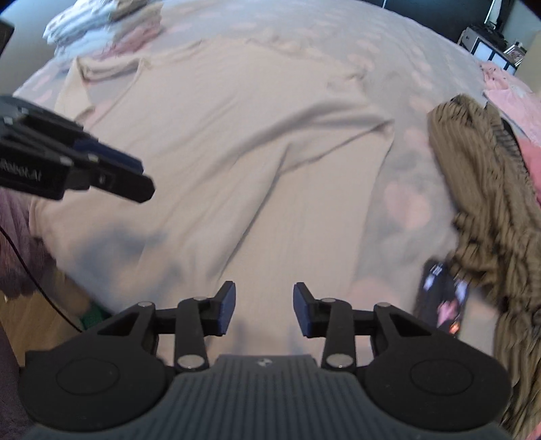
I want to know how far point (410,122) is from the camera.
Approximately 37.7 cm
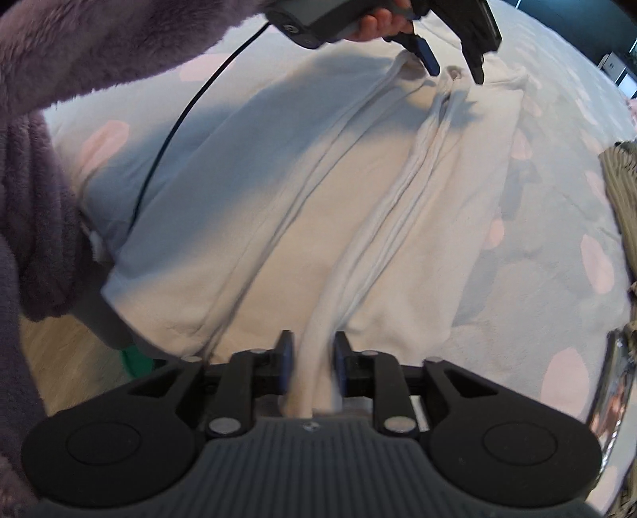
I want to know how far point (347,265) is from the camera.
Approximately 16.1 cm
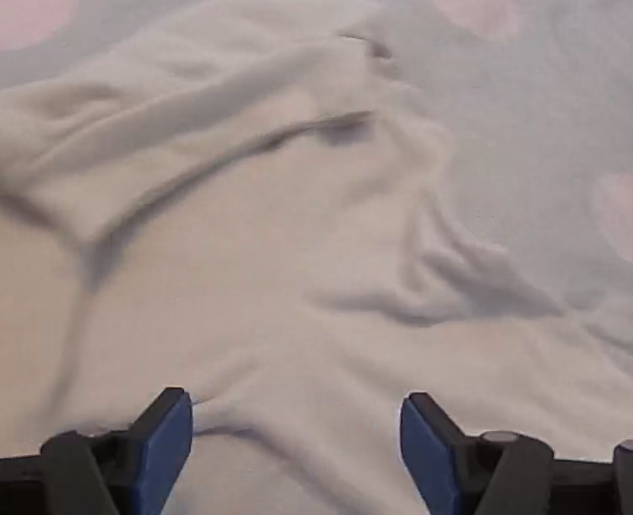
I want to know how far point (621,37) is from the camera.
Approximately 42.0 cm
